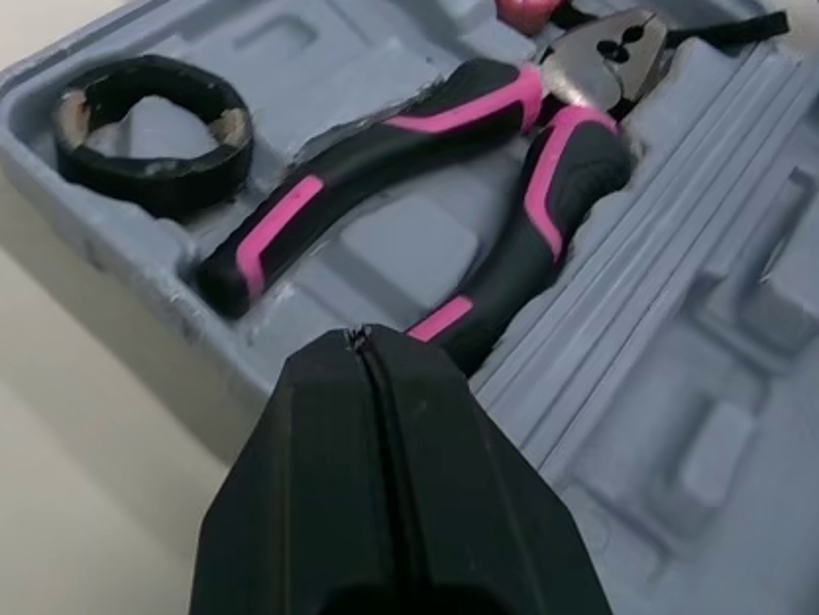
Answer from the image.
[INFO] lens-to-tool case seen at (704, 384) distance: 15.7 cm
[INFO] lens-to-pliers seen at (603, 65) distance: 20.3 cm
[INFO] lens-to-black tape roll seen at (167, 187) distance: 15.6 cm
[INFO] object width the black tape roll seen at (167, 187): 4.4 cm
